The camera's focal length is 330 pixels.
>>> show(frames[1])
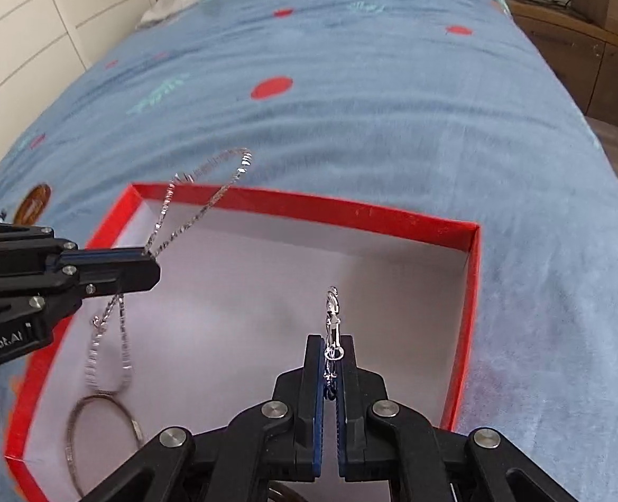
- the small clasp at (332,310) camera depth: 12.4 cm
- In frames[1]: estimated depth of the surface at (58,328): 14.7 cm
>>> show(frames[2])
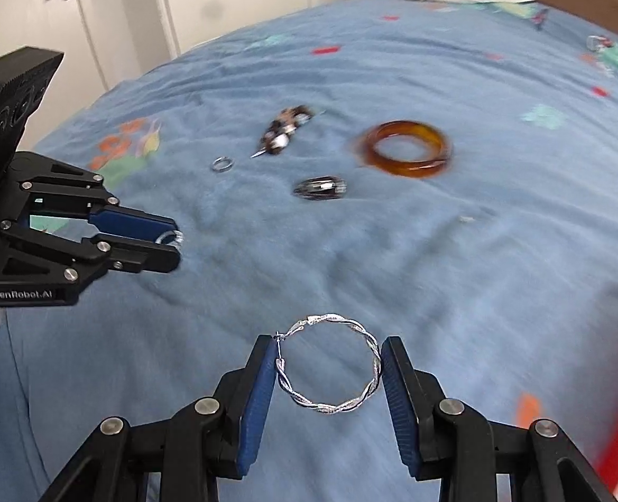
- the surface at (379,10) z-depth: 76.2 cm
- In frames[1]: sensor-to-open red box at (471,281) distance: 10.5 cm
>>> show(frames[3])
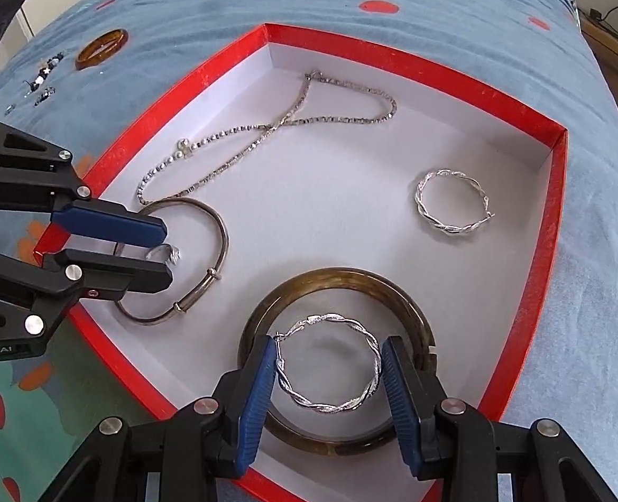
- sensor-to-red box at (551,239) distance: 10.3 cm
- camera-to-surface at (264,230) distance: 15.4 cm
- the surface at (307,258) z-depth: 14.5 cm
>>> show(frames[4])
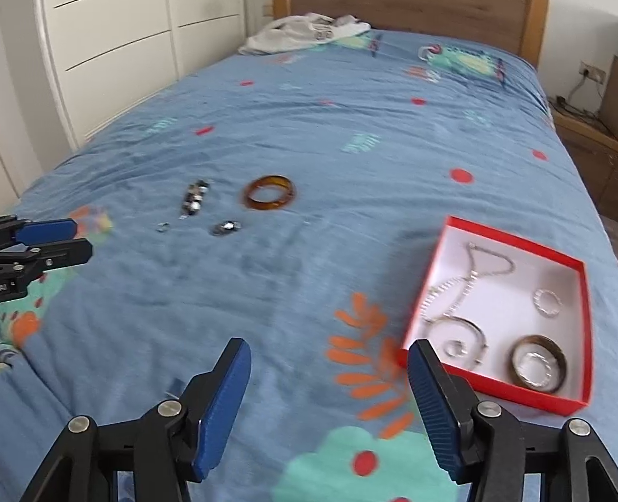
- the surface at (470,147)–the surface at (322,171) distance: 34.1 cm
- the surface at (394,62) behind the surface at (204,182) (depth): 59.0 cm
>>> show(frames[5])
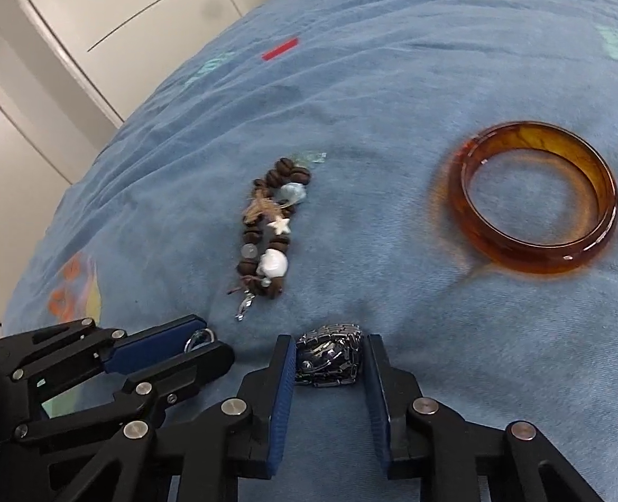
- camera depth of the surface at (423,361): 9.9 cm
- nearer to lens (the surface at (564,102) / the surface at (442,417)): the surface at (442,417)
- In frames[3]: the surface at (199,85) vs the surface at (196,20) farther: the surface at (196,20)
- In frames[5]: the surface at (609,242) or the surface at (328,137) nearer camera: the surface at (609,242)
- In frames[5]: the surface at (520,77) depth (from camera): 14.7 cm
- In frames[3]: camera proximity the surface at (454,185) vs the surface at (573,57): the surface at (454,185)
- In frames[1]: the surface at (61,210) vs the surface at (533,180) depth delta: 10.0 cm
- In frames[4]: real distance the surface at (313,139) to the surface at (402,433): 53.9 cm
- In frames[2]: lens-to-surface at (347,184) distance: 25.3 cm
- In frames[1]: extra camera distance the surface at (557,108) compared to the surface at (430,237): 10.7 cm
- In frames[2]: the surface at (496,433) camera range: 6.3 cm
